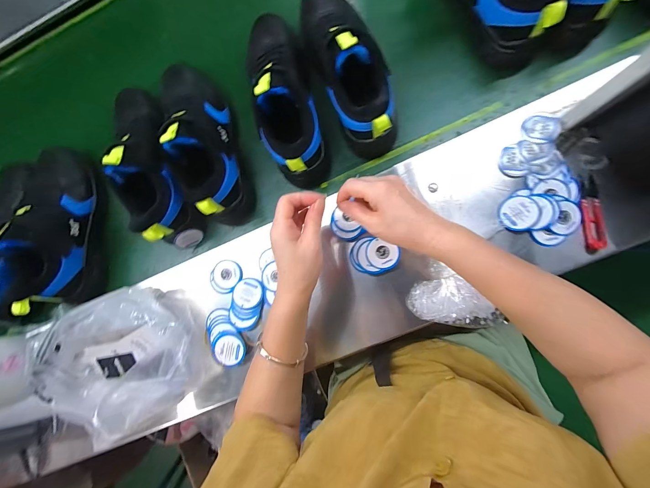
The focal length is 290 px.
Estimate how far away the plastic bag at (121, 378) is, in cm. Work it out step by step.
Opposite edges: (53, 412), (190, 303)
Real span across the line of sight ≈ 26.3 cm
Span in pixels = √((190 - 53)² + (412 - 303)²) = 175 px
Depth = focal length · real span / span in pixels = 290 · 26.3 / 175 = 43.6 cm
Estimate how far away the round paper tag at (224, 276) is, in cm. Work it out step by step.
Opposite edges: (226, 259), (226, 293)
Real span across the line of sight ≈ 5.6 cm
Span in pixels = 293 - 259 = 34 px
Depth = focal length · real span / span in pixels = 290 · 5.6 / 34 = 47.8 cm
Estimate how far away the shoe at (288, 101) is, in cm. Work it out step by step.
Opposite edges: (262, 14), (308, 189)
Real span across the line of sight ≈ 27.9 cm
Span in pixels = √((308 - 262)² + (189 - 14)²) = 181 px
Depth = focal length · real span / span in pixels = 290 · 27.9 / 181 = 44.7 cm
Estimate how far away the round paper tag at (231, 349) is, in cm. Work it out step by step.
Opposite edges: (211, 349), (246, 349)
Real span across the line of sight ≈ 5.5 cm
Span in pixels = 246 - 211 = 35 px
Depth = focal length · real span / span in pixels = 290 · 5.5 / 35 = 45.6 cm
